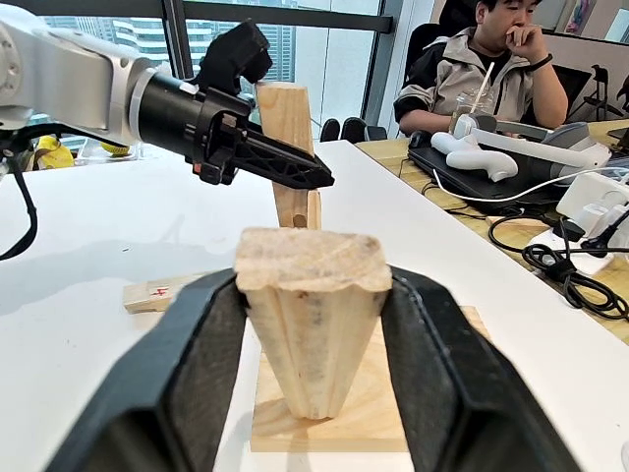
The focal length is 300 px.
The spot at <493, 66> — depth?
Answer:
40.6 in.
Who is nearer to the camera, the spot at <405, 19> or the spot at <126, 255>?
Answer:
The spot at <126, 255>.
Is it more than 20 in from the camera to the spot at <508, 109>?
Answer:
Yes.
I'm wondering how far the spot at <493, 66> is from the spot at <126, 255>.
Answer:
49.6 in.
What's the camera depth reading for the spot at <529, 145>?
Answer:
22.9 in.
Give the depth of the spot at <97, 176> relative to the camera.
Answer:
21.2 in.
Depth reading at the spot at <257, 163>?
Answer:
8.2 in.
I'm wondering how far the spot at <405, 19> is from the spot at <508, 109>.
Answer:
29.6 in.
